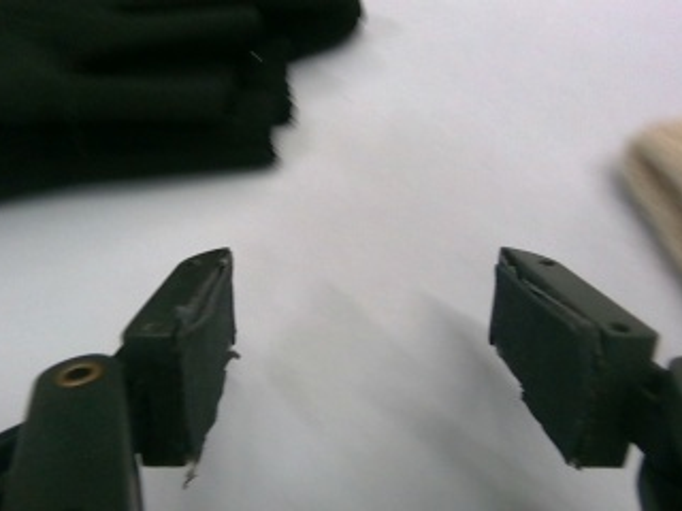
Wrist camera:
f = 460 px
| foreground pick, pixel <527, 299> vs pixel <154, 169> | pixel <527, 299> |
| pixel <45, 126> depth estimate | 13.2 cm |
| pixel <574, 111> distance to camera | 15.8 cm |
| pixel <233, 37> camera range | 14.7 cm |
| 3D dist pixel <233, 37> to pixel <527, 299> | 12.1 cm |
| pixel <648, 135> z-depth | 13.0 cm |
